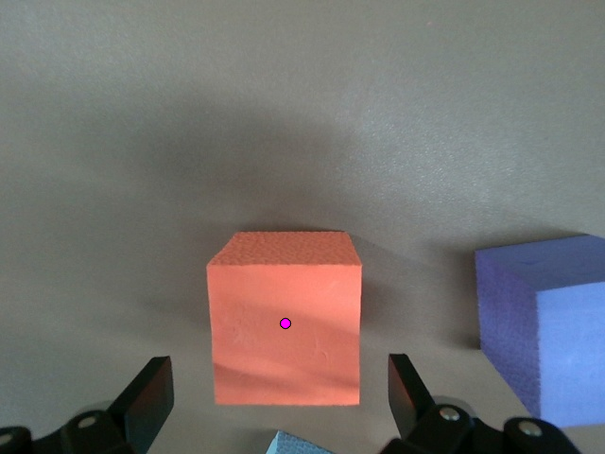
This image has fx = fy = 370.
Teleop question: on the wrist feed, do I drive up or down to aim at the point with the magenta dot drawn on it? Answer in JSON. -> {"value": "up"}
